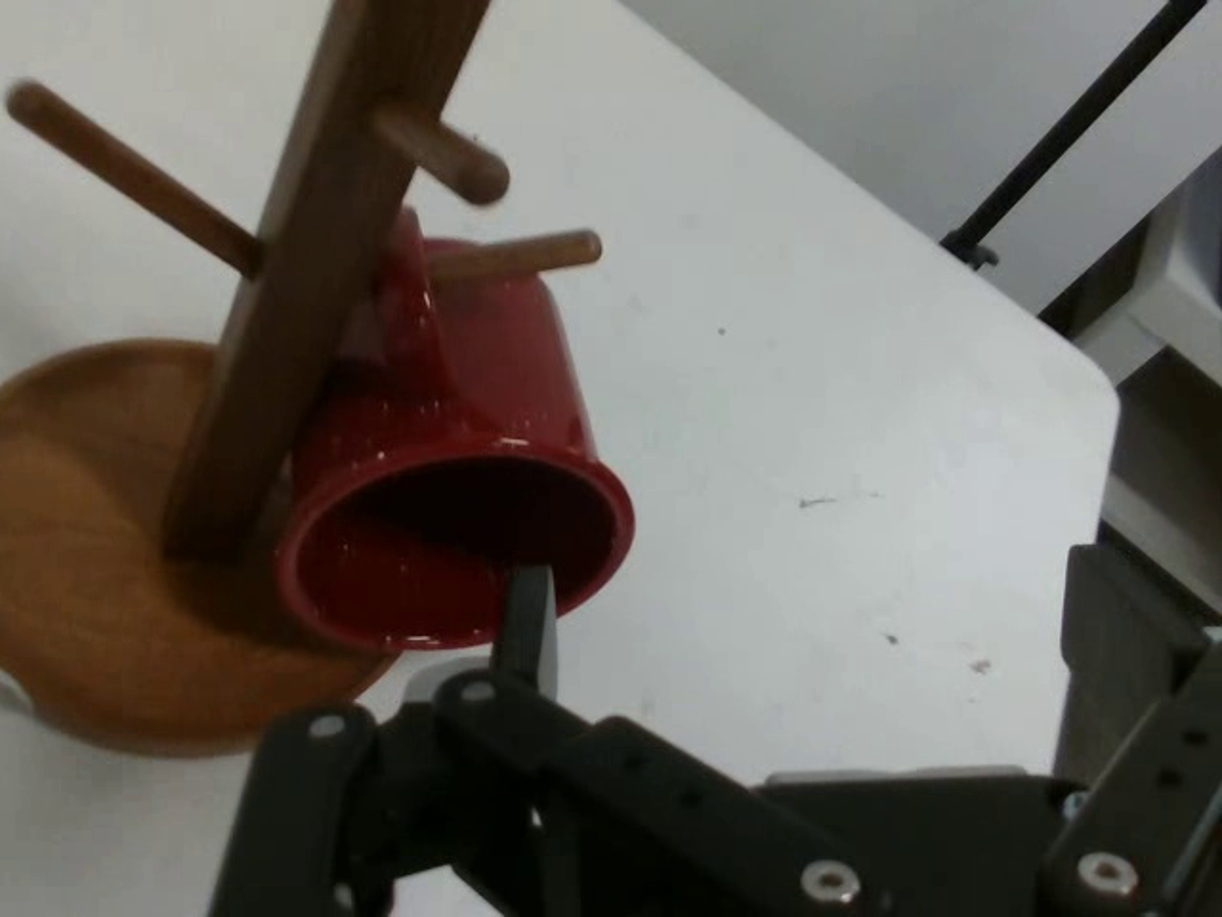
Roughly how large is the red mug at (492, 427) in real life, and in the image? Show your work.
True size ≈ 11.5 cm
Edges: (391, 648), (551, 301)
Size in pixels = sqrt((551 - 391)^2 + (648 - 301)^2) = 382 px
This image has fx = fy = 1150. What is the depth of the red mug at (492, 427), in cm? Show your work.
Depth = focal length * true size / size in pixels = 1150 * 11.5 / 382 = 34.6 cm
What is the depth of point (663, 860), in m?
0.104
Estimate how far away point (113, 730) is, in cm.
32.1
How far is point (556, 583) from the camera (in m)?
0.353
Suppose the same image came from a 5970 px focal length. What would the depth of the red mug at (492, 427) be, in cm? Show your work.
Depth = focal length * true size / size in pixels = 5970 * 11.5 / 382 = 179.7 cm
